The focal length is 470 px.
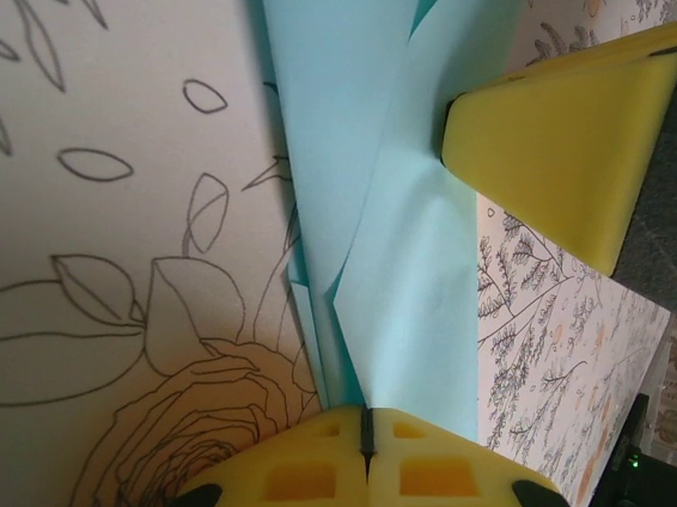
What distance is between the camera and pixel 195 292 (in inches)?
2.49

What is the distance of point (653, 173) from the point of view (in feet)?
0.227

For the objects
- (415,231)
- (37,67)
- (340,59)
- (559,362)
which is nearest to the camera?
(37,67)

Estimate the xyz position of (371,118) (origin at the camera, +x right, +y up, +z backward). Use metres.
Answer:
(0.006, 0.023, -0.079)

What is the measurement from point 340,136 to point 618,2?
16.5 cm

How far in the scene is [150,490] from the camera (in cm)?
6.4

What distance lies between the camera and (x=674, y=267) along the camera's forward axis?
0.073m

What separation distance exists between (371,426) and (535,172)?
5.3 centimetres

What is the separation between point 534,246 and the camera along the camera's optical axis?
157mm

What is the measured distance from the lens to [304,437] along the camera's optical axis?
7.6 cm

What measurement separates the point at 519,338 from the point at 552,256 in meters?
0.035

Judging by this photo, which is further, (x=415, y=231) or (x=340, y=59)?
(x=415, y=231)

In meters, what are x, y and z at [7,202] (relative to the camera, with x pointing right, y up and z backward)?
(-0.032, 0.005, -0.046)

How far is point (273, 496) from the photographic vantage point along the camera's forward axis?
67 millimetres

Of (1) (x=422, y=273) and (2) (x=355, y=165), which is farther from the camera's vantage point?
(1) (x=422, y=273)

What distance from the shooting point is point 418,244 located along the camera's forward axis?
0.315ft

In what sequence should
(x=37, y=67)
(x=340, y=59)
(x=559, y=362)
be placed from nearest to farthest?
1. (x=37, y=67)
2. (x=340, y=59)
3. (x=559, y=362)

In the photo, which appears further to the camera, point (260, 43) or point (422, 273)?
point (422, 273)

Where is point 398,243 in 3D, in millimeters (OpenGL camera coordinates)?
(12, 2, -91)

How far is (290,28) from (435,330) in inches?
2.82

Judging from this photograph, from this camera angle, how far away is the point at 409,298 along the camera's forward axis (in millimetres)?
97

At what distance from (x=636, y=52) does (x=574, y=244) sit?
1.24 inches

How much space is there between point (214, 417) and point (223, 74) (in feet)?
0.159
